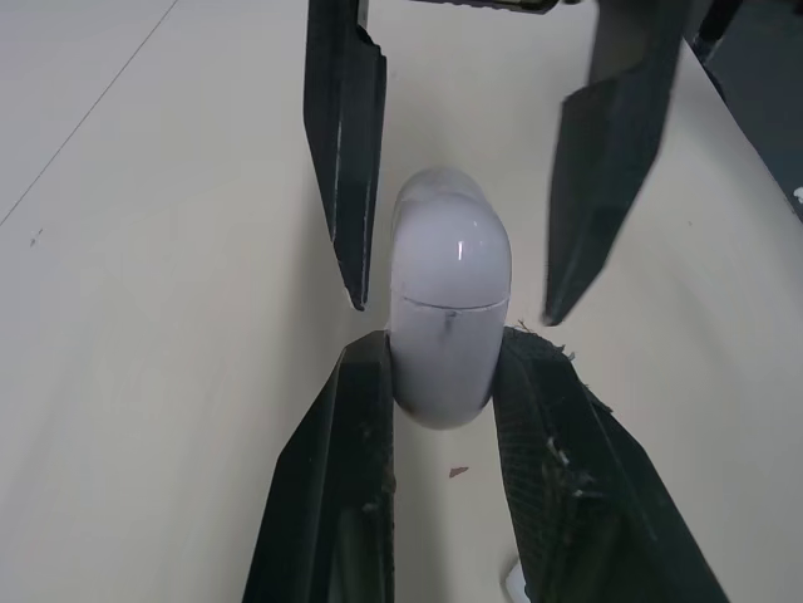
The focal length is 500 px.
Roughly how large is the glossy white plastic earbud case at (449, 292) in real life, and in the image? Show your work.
True size ≈ 4.5 cm
Endpoints: (445, 428), (454, 169)
Apparent size = √((454 − 445)² + (428 − 169)²) = 259 px
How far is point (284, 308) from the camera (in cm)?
20.1
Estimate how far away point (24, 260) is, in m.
0.232
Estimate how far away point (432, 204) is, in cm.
7.6
